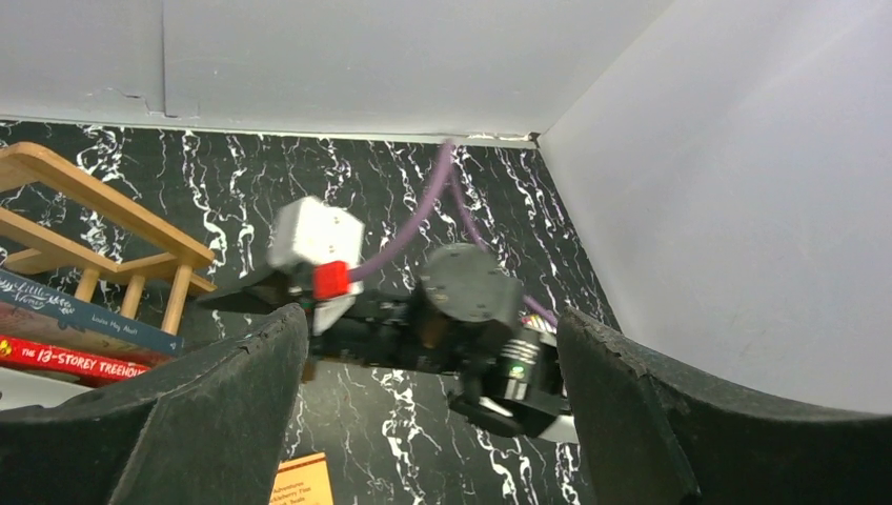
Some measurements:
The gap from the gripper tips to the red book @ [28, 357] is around 33.8 cm.
